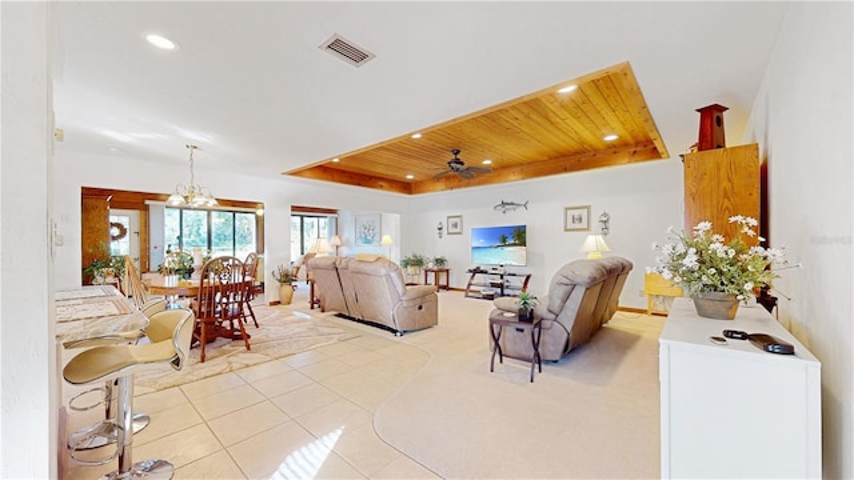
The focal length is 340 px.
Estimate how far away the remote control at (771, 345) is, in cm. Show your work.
Edges: (747, 335), (795, 353)
Physical size parallel to the image plane ≈ 17.2 cm
Apparent size = √((795 - 747)² + (353 - 335)²) = 51 px
Depth = focal length × physical size / apparent size = 340 × 17.2 / 51 = 114.7 cm
